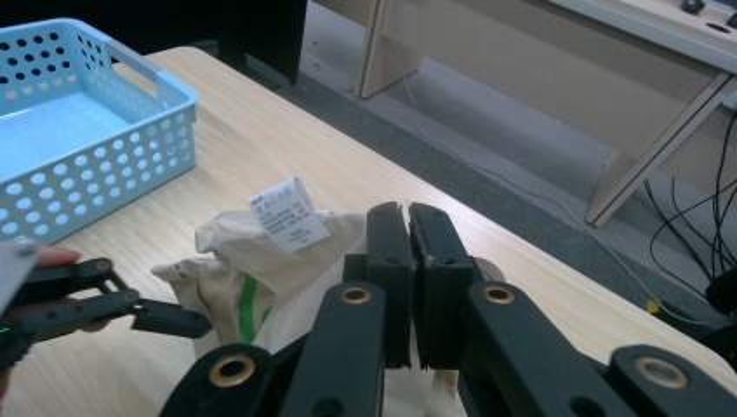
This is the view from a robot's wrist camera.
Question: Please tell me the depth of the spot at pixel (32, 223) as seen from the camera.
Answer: 28.9cm.

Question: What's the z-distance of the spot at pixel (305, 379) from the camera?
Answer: 4.9cm.

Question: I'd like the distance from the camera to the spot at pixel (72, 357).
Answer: 26.1cm.

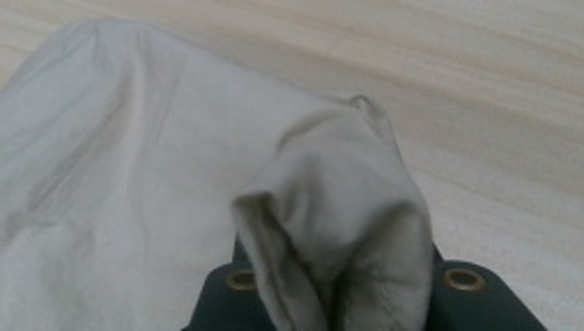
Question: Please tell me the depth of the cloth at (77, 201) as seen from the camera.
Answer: 19.9cm.

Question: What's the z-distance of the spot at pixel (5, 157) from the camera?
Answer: 21.0cm.

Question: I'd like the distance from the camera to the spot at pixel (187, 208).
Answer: 18.7cm.

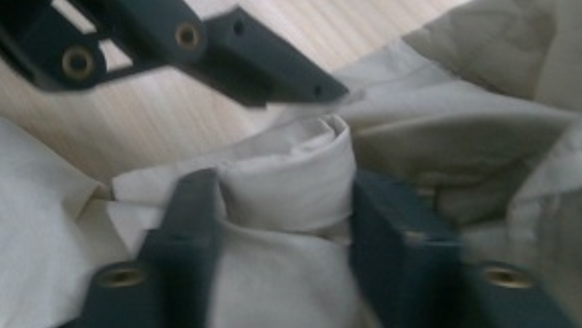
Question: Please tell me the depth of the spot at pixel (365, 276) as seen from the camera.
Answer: 8.4cm.

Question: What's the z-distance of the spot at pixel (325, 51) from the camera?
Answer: 18.1cm.

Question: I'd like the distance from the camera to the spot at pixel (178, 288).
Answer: 6.6cm.

